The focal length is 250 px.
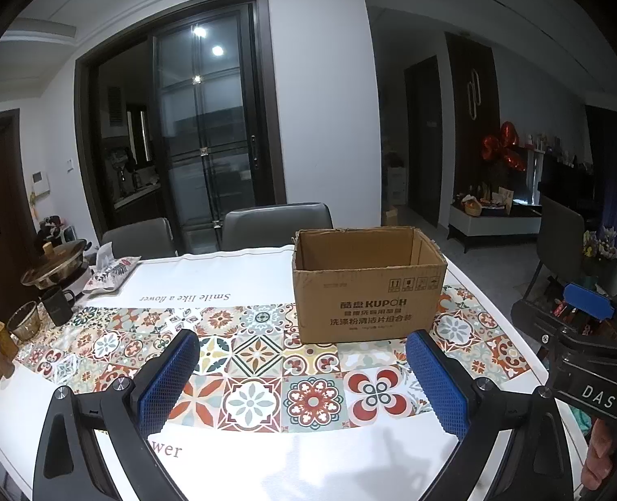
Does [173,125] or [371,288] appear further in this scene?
[173,125]

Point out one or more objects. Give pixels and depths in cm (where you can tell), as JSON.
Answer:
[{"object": "open brown cardboard box", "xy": [368, 297], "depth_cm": 35.3}, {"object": "glass", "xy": [22, 321]}, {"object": "black mug", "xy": [57, 304]}, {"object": "metal pot", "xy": [55, 264]}, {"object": "patterned snack bag", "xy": [110, 270], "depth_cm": 59.5}]

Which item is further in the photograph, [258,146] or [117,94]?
[117,94]

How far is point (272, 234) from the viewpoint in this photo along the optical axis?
0.817m

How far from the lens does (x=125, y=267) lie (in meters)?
0.661

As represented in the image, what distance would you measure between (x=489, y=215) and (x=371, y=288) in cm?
235.8

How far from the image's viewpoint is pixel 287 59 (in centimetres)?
111.9

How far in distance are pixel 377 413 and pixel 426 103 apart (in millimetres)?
3252

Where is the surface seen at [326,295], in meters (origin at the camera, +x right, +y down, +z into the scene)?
(0.025, 0.063, 0.353)

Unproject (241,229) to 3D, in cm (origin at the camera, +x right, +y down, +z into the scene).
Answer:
(-22.5, -7.0, 81.5)

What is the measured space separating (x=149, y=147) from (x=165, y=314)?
365.2 cm

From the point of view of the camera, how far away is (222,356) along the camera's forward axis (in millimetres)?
389

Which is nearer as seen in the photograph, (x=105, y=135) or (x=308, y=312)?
(x=308, y=312)

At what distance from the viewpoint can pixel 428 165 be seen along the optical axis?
275.4cm

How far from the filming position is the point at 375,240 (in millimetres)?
468

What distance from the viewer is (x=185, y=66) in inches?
45.18

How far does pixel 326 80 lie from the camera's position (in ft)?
3.901

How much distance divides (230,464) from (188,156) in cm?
165.3
